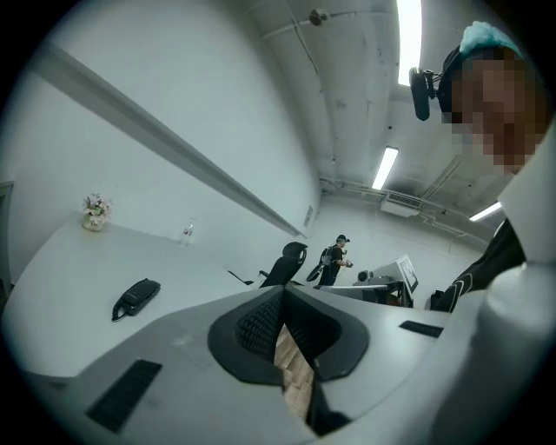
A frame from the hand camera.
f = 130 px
Operator: Work out whether the spot at pixel column 350, row 158 or the spot at pixel column 247, row 219 is the more distant one.
Robot: the spot at pixel column 350, row 158
Operator: Which is the far one, the spot at pixel column 210, row 116 or the spot at pixel column 227, row 149?
Robot: the spot at pixel column 227, row 149
Operator: Give me the direct distance from the spot at pixel column 268, row 223 to the spot at pixel column 350, row 158. (Unit: centimeters) A rough figure will do. Spell it out.
Robot: two hundred thirty-two centimetres
Operator: At what distance from the camera does the spot at pixel column 360, row 113 appear? (Unit: centimeters) A rough figure will do. Spell it out.
Robot: one hundred fifty-six centimetres
